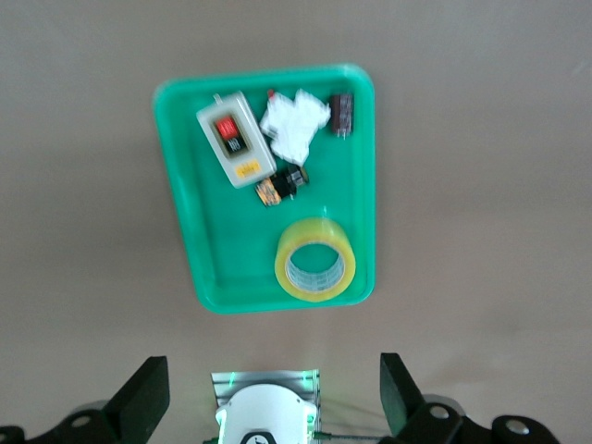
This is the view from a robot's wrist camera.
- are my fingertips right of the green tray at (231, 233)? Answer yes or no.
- yes
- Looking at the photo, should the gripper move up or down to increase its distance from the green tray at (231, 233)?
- down
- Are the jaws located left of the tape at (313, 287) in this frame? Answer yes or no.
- yes
